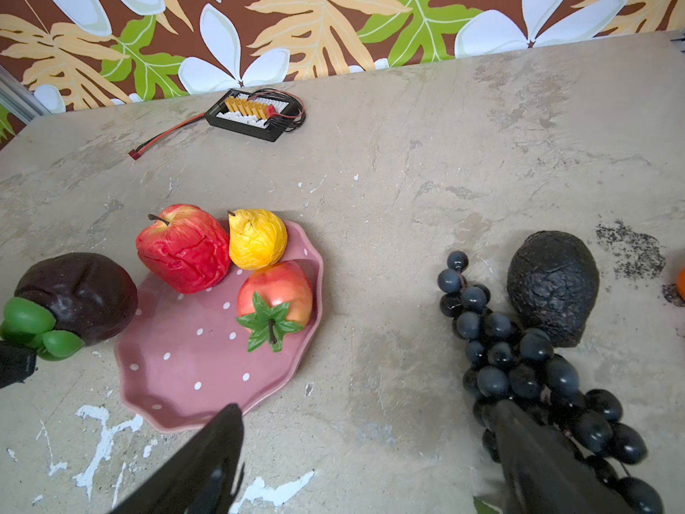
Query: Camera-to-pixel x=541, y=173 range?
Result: Close to 292 mm.
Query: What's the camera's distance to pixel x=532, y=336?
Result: Looks like 173 mm.
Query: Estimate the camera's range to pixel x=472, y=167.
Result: 318 mm or so.
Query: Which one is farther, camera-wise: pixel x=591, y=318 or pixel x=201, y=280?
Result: Pixel x=201, y=280.
